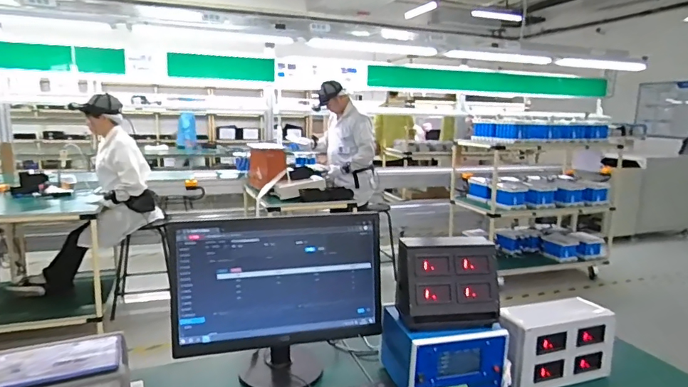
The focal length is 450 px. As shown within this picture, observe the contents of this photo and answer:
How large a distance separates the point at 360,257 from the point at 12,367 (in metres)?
0.63

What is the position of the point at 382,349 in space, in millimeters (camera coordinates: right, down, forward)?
(85, 344, 998)

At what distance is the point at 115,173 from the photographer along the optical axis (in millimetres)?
2533

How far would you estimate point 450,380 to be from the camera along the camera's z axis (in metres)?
0.89

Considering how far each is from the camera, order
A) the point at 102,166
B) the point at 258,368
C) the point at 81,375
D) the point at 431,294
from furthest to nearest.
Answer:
the point at 102,166 → the point at 258,368 → the point at 431,294 → the point at 81,375

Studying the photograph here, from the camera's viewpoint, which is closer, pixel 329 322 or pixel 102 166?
pixel 329 322

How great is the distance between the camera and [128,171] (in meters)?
2.58

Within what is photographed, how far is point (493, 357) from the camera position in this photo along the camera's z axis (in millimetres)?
906

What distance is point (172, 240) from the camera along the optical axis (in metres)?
0.89

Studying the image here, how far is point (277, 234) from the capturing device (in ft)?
3.10

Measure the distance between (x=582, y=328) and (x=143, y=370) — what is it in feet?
2.97

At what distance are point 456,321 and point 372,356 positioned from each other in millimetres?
260

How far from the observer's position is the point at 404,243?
0.90 m

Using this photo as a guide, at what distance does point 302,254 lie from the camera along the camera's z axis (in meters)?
0.96

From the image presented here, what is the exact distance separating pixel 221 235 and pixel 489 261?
0.54 meters

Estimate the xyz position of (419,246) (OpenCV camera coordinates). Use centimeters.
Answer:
(14.7, 10.4, 89.0)

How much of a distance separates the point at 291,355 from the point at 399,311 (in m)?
0.27

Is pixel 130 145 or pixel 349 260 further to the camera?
pixel 130 145

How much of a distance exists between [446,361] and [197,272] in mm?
519

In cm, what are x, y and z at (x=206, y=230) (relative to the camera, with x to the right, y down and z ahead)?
(-27.4, 7.5, 90.7)

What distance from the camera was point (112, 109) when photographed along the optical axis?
8.526 ft

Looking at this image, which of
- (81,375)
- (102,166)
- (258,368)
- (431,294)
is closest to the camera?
(81,375)

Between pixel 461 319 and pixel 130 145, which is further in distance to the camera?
pixel 130 145
